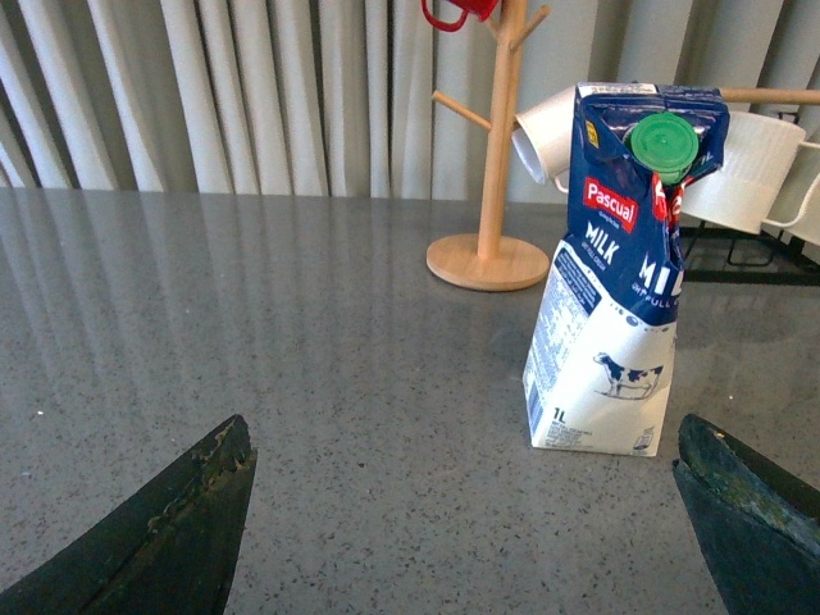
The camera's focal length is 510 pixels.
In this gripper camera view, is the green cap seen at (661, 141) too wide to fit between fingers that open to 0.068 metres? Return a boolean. False
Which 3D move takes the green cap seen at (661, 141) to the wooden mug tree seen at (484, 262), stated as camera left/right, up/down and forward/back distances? Left 0.038 metres, down 0.025 metres and forward 0.291 metres
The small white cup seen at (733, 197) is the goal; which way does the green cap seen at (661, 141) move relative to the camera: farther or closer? Farther
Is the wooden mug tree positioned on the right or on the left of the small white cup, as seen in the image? Left
